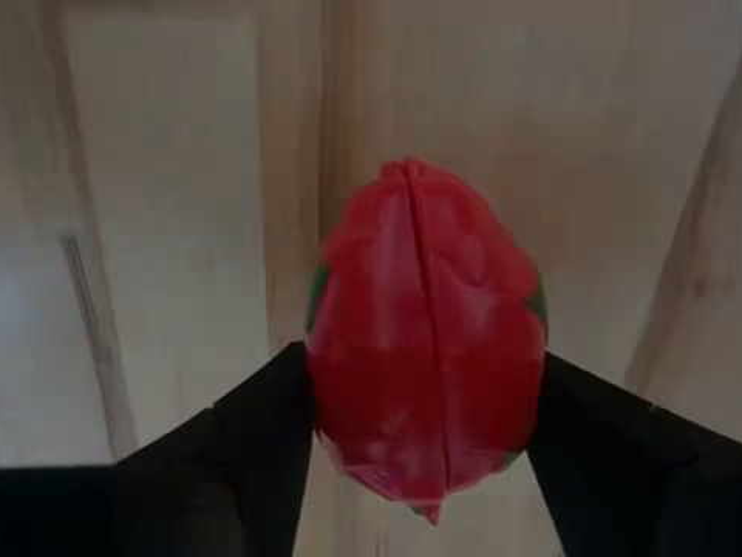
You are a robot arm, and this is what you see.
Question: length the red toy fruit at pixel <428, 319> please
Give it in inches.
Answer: about 2.2 in

